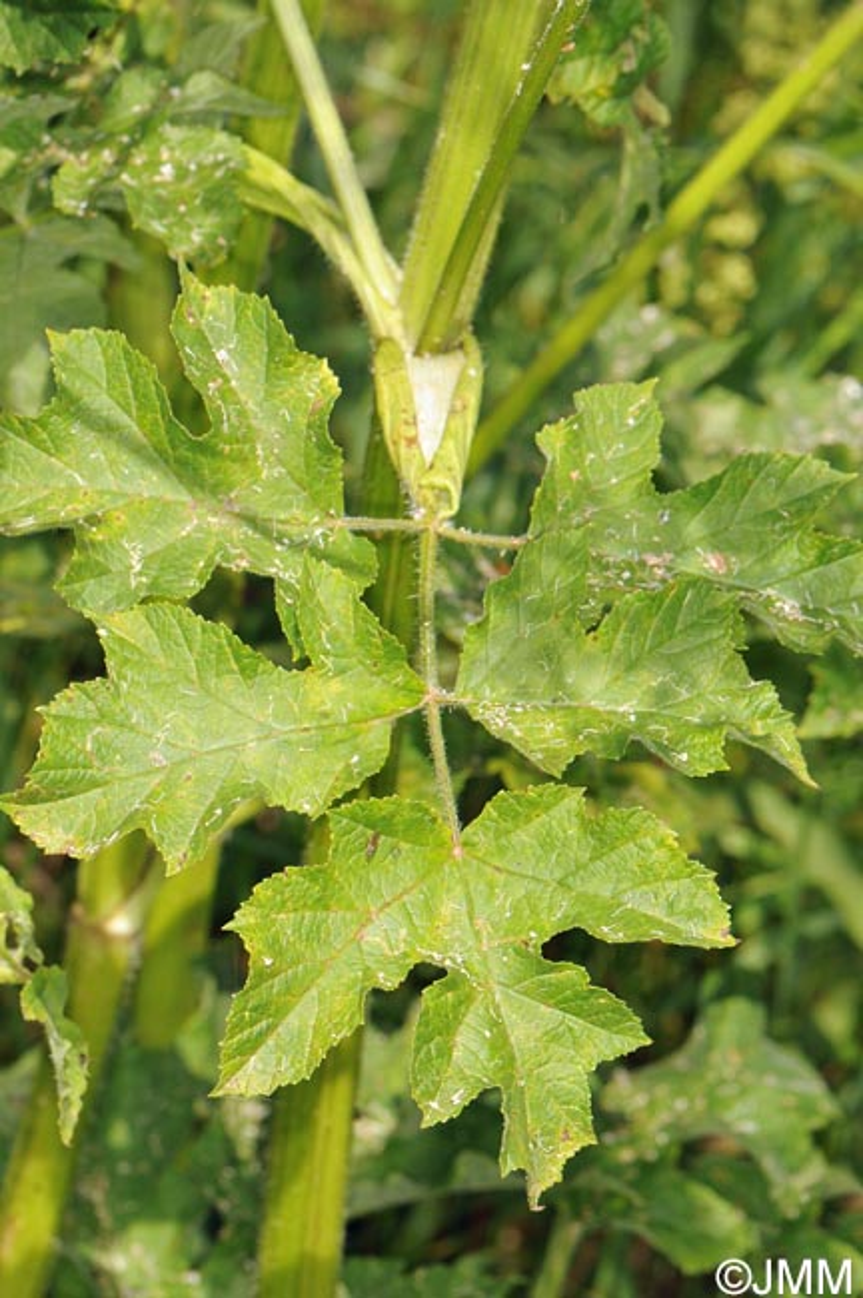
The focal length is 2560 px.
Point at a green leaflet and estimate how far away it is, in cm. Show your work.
Location: (476, 945)
Opposite edges: (236, 997), (724, 913)
Size in the image = √((724 - 236)² + (997 - 913)²) = 495 px
Actual size ≈ 11.1 cm
Depth = focal length × actual size / size in the image = 2560 × 11.1 / 495 = 57.4 cm
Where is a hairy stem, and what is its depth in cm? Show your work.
Location: (432, 675)
Opposite edges: (424, 532), (456, 843)
Size in the image = √((456 - 424)² + (843 - 532)²) = 313 px
Actual size ≈ 7.5 cm
Depth = focal length × actual size / size in the image = 2560 × 7.5 / 313 = 61.3 cm
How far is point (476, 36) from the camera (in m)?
0.64
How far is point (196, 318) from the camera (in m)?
0.61
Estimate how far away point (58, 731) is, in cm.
58.0
